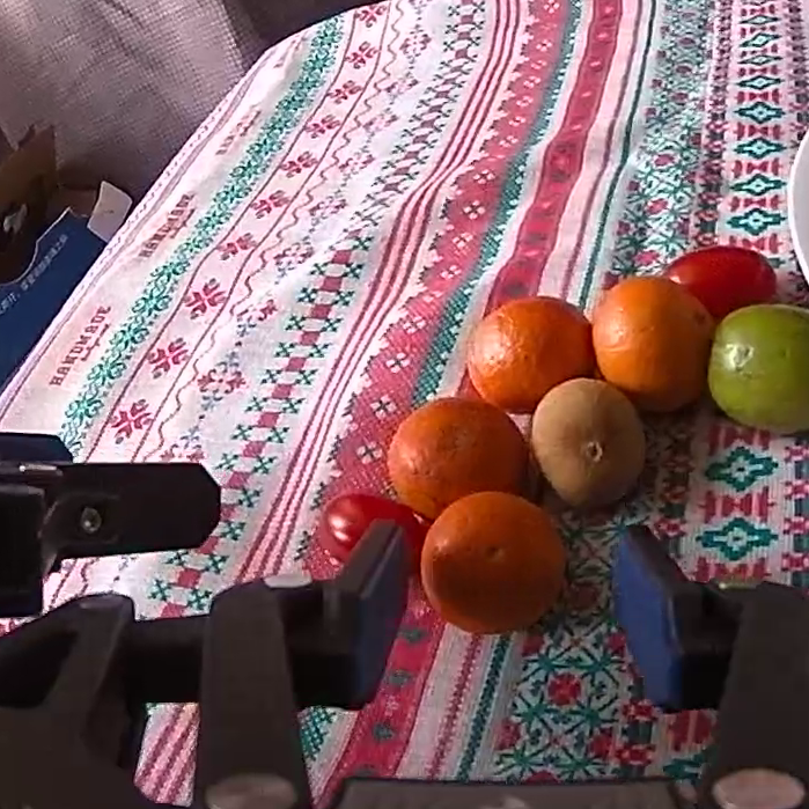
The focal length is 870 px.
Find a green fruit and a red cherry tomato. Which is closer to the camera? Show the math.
Green fruit: at (781, 359), depth: about 18.0 cm
Red cherry tomato: at (730, 280), depth: about 21.4 cm
Compare the depths: 18.0 < 21.4
Closer: green fruit
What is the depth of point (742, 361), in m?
0.18
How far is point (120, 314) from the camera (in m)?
0.31
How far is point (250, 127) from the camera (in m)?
0.39
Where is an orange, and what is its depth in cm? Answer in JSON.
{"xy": [492, 563], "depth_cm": 14.9}
